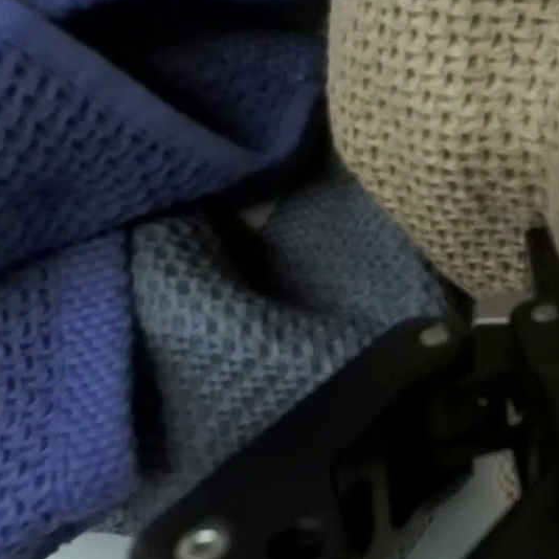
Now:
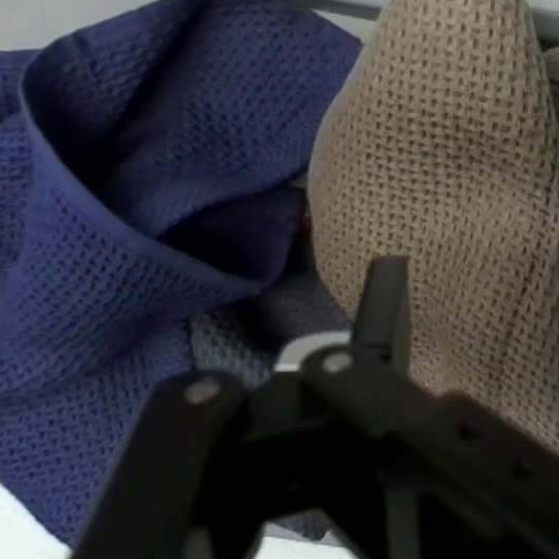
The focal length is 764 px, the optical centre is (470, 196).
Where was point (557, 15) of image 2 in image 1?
out of view
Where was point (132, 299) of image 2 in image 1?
out of view
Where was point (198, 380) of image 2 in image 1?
on the gripper
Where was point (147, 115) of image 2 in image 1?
out of view
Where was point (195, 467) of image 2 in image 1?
on the gripper
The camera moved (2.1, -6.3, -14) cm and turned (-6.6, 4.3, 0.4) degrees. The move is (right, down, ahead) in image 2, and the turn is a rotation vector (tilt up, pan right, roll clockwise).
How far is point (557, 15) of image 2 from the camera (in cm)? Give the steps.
In image 1: out of view, so can't triangulate
Depth ≈ 30.3 cm
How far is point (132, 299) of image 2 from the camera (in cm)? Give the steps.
In image 1: out of view, so can't triangulate
Depth ≈ 27.6 cm
